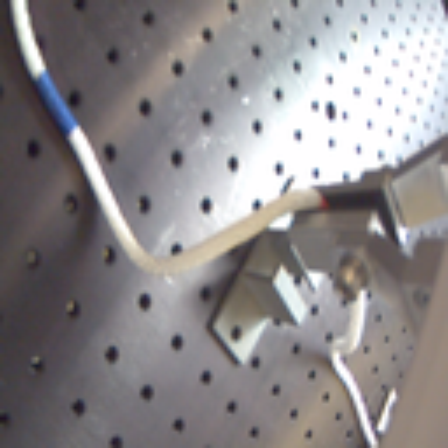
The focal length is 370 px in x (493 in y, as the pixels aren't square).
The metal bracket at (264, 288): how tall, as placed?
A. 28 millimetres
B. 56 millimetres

A

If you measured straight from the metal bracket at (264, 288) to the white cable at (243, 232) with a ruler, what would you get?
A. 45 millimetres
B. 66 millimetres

B

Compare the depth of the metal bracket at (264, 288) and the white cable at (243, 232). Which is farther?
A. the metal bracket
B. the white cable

A

